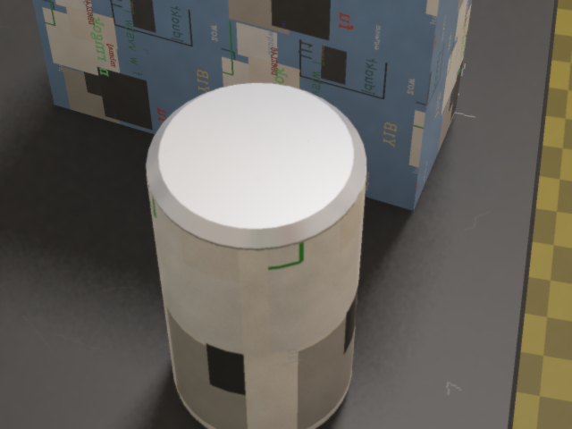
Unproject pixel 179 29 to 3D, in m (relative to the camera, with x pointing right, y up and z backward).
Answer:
(-0.041, 0.072, -0.486)

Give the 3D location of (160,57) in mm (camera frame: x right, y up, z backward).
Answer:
(-50, 63, -503)

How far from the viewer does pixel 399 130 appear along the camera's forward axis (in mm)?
482

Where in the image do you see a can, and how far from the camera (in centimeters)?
(258, 253), 35.6 centimeters

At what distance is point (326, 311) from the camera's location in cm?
39.3

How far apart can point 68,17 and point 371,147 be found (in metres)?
0.133

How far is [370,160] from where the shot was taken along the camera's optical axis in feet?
1.644

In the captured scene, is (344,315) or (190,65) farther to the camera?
(190,65)

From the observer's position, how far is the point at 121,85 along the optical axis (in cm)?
52.5

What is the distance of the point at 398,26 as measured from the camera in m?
0.442

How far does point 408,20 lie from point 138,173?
14.8cm

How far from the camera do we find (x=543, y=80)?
0.563 m

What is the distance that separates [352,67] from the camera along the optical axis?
1.529 feet

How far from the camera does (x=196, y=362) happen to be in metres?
0.415

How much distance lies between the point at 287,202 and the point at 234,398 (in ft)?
0.297

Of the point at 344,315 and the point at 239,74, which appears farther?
the point at 239,74

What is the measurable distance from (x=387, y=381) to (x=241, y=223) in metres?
0.134

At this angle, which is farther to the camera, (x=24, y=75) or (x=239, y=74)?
(x=24, y=75)
